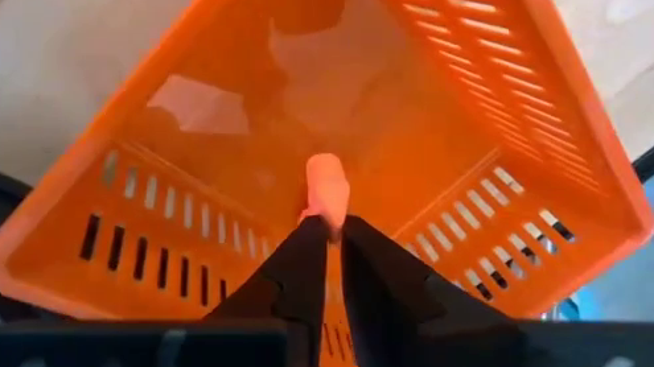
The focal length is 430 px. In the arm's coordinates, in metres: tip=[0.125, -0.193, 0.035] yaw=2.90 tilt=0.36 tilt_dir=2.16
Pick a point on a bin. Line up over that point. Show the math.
Bin: pixel (404, 120)
Going straight down, the gripper lands at: (290, 141)
Offset right in the image ≈ 0.044 m
Offset up in the image ≈ 0.002 m
Image right, in the arm's axes = (cos(yaw), sin(yaw)) = (cos(2.90), sin(2.90)) = (-0.971, 0.239)
Image up, in the arm's axes = (-sin(yaw), cos(yaw)) = (-0.239, -0.971)
Move = offset right * image right + offset up * image up = 0.044 * (-0.971, 0.239) + 0.002 * (-0.239, -0.971) = (-0.043, 0.009) m
Goal = tip + move = (0.125, -0.193) + (-0.043, 0.009) = (0.082, -0.184) m
Distance to move = sqrt((-0.043)^2 + 0.009^2) = 0.044 m
Already lined up (within 0.02 m)? 0.044 >= 0.02, so no
